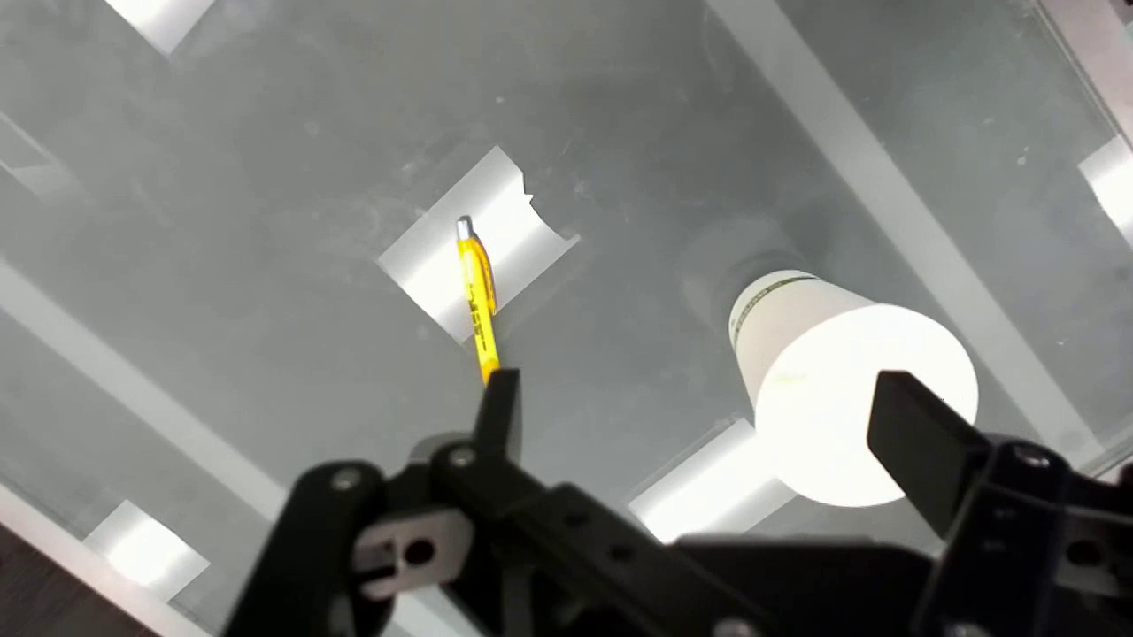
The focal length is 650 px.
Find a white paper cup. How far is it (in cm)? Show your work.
Pixel: (820, 337)
Edge pixels: (805, 497), (875, 302)
Size in pixels = √((875 - 805)² + (497 - 302)²) = 207 px
Real size ≈ 8.9 cm
Depth = focal length · real size / size in pixels = 650 · 8.9 / 207 = 27.9 cm
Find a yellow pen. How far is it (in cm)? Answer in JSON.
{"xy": [474, 257], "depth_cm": 35.0}
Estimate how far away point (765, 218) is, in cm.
35.0
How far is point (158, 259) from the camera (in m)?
0.357
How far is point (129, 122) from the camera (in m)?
0.331
